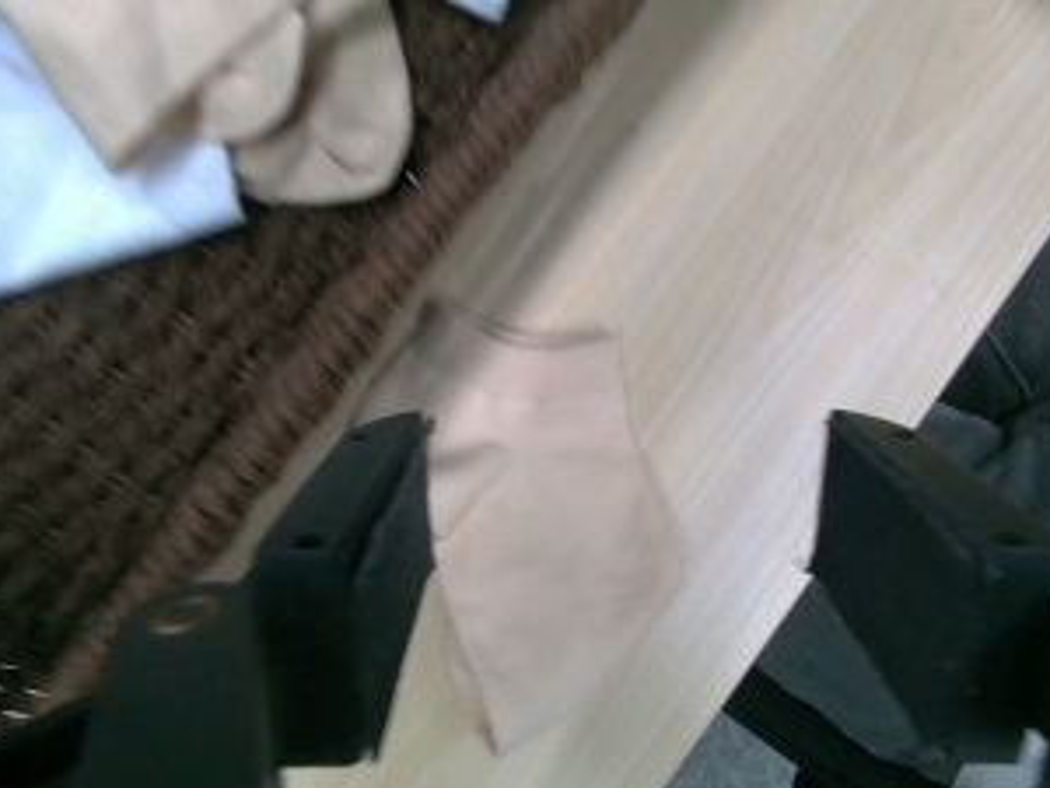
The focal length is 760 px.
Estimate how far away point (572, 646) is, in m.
0.270
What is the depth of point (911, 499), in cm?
8.1
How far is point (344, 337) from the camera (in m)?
0.140
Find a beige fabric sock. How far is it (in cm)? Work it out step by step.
Location: (554, 537)
Opposite edges: (466, 316), (598, 689)
Span in pixels = √((598 - 466)² + (689 - 316)²) = 396 px
Actual span ≈ 14.0 cm
Depth = focal length · actual span / span in pixels = 760 · 14.0 / 396 = 26.9 cm
